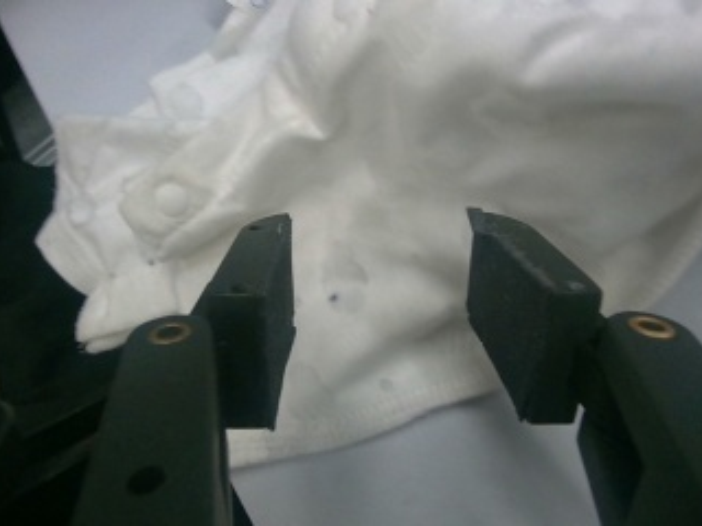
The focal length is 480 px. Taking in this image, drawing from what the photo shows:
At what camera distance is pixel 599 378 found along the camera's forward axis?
0.072 meters

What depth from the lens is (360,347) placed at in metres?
0.133

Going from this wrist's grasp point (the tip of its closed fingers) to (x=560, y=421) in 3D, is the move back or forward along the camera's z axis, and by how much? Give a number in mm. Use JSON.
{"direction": "back", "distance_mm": 31}

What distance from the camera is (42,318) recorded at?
0.213 meters

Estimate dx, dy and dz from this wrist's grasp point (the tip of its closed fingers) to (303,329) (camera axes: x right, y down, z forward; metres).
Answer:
(-0.021, 0.012, 0.018)

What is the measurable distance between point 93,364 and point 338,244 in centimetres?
13.8

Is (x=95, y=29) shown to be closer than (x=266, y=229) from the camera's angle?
No

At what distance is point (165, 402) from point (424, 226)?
0.084m

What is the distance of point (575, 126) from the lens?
112 millimetres

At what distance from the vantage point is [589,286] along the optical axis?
0.250ft

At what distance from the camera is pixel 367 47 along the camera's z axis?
0.132m

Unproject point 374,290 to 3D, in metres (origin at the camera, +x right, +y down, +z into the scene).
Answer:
(0.006, 0.007, 0.127)

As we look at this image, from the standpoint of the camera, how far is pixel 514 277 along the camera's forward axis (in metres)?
0.087

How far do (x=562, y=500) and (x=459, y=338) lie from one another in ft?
0.139

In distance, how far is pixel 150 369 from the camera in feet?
0.216

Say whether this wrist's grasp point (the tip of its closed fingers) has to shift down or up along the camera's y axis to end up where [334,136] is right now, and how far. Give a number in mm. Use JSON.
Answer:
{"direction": "up", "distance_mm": 44}

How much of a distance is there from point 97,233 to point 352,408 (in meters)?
0.109

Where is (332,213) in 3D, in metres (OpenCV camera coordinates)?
(-0.006, -0.015, 0.143)

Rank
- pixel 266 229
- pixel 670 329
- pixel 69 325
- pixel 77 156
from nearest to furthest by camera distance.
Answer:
pixel 670 329 < pixel 266 229 < pixel 77 156 < pixel 69 325

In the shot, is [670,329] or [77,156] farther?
[77,156]

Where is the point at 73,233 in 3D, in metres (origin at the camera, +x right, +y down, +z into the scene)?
(-0.100, -0.011, 0.171)

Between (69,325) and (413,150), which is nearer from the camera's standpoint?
(413,150)

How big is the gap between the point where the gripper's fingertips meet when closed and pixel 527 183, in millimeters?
44

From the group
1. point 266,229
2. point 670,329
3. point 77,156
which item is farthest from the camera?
point 77,156

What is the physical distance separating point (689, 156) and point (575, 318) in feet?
0.194

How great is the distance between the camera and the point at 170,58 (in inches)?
7.85

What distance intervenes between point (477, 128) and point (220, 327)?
0.082 metres
